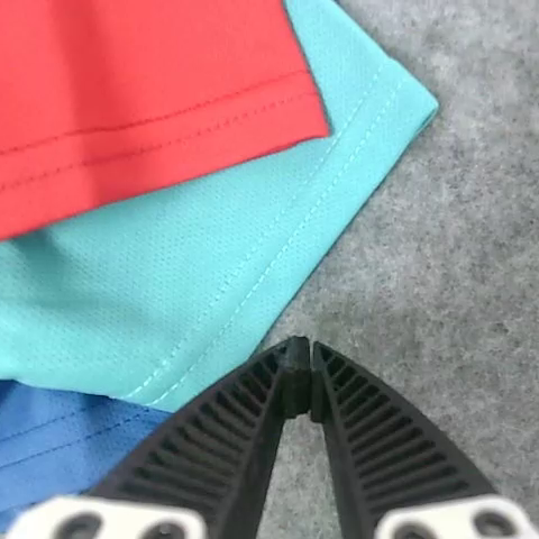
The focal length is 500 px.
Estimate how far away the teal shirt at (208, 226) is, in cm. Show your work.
True span ≈ 12.8 cm
Edge pixels: (16, 380), (404, 69)
Apparent span = sqrt((404 - 16)^2 + (380 - 69)^2) = 497 px
Depth = focal length * true span / apparent span = 500 * 12.8 / 497 = 12.9 cm
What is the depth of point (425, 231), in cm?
13.9
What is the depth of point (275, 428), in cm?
11.0
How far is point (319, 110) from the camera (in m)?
0.137
